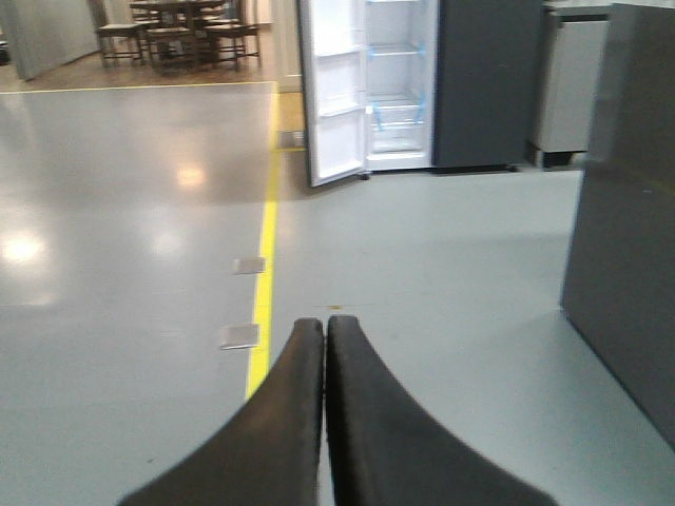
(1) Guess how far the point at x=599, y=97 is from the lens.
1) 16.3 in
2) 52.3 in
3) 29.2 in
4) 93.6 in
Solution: 2
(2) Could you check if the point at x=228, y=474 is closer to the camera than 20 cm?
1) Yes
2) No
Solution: 1
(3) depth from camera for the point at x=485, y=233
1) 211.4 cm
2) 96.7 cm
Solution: 1
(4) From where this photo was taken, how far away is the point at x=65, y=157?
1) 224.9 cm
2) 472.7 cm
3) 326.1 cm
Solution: 3
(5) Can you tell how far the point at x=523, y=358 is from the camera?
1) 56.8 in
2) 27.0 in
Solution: 1
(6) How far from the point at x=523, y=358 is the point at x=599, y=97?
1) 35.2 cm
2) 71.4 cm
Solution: 2
